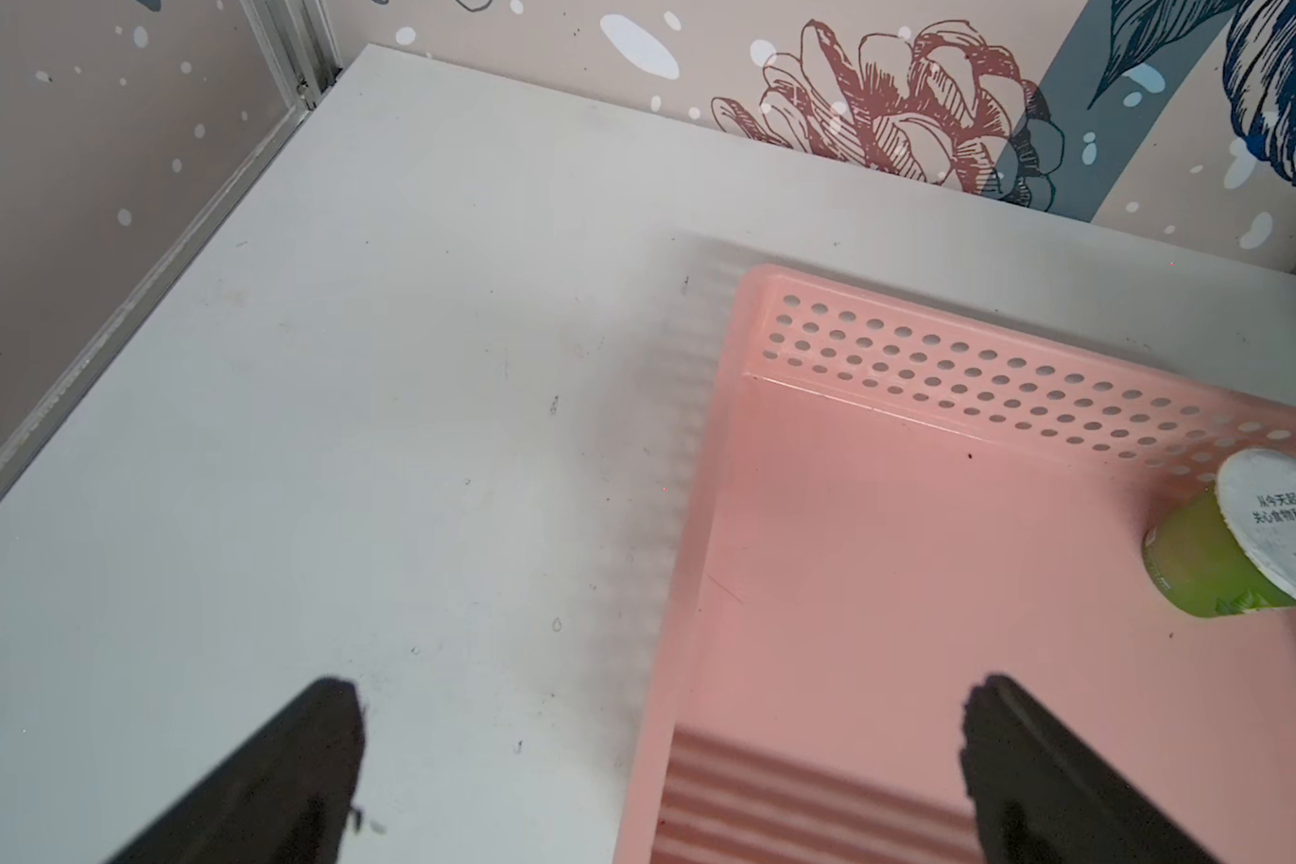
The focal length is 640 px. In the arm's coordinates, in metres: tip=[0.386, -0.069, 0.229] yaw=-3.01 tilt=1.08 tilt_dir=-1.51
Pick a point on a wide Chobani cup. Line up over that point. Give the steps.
Wide Chobani cup: pixel (1276, 539)
Where the gripper would land: (605, 771)
Offset right in the picture ≈ 0.293 m
Offset up in the picture ≈ 0.079 m
Picture right, in the arm's axes = (cos(yaw), sin(yaw)) = (cos(-3.01), sin(-3.01)) = (-0.991, -0.131)
Picture up, in the arm's axes = (-sin(yaw), cos(yaw)) = (0.131, -0.991)
Move = offset right × picture right + offset up × picture up = 0.293 × (-0.991, -0.131) + 0.079 × (0.131, -0.991) = (-0.280, -0.117) m
Target = tip + move = (0.386, -0.069) + (-0.280, -0.117) = (0.106, -0.186) m
Length of the move = √((-0.280)² + (-0.117)²) = 0.303 m
Already lined up (within 0.02 m)? 0.303 ≥ 0.02, so no
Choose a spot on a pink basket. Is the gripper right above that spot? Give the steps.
Pink basket: pixel (942, 468)
Where the gripper would land: (605, 771)
Offset right in the picture ≈ 0.184 m
Offset up in the picture ≈ 0.136 m
Picture right, in the arm's axes = (cos(yaw), sin(yaw)) = (cos(-3.01), sin(-3.01)) = (-0.991, -0.131)
Picture up, in the arm's axes = (-sin(yaw), cos(yaw)) = (0.131, -0.991)
Move = offset right × picture right + offset up × picture up = 0.184 × (-0.991, -0.131) + 0.136 × (0.131, -0.991) = (-0.165, -0.159) m
Target = tip + move = (0.386, -0.069) + (-0.165, -0.159) = (0.221, -0.228) m
Length of the move = √((-0.165)² + (-0.159)²) = 0.229 m
Lined up (within 0.02 m)? 0.229 ≥ 0.02, so no
